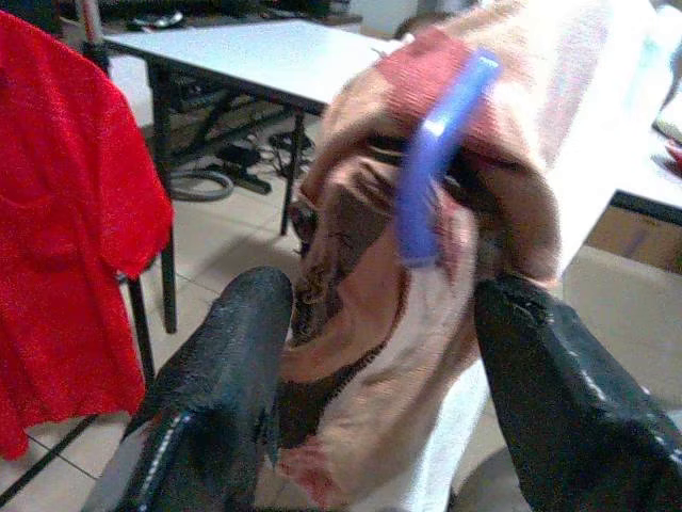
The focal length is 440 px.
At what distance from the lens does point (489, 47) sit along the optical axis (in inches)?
3.60

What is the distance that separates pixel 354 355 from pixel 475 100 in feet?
0.214

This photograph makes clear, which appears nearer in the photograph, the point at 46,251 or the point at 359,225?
the point at 359,225

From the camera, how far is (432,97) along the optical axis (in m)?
0.080

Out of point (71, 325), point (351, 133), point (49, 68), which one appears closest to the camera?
point (351, 133)

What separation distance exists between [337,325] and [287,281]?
2.0cm

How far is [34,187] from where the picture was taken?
18.41 inches

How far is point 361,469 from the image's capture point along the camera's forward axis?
11.5cm

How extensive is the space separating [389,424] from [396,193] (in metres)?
0.060

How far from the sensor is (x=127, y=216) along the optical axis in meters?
0.516

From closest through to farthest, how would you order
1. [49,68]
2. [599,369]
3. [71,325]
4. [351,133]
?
[599,369] → [351,133] → [49,68] → [71,325]

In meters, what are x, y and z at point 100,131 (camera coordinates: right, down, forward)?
(-0.256, -0.131, 0.458)

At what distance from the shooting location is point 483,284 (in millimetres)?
90

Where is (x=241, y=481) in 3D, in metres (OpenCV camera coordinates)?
(-0.016, 0.035, 0.067)

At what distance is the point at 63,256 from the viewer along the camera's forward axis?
21.02 inches

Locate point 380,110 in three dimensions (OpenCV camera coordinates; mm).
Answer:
(8, -29, 86)

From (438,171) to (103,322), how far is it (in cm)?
65.5

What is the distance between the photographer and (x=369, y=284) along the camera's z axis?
0.328ft

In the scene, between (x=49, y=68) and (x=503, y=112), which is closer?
(x=503, y=112)

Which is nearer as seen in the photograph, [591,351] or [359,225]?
[591,351]

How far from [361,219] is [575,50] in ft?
0.243

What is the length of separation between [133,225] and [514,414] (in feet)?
1.750

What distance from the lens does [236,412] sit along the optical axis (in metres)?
0.060
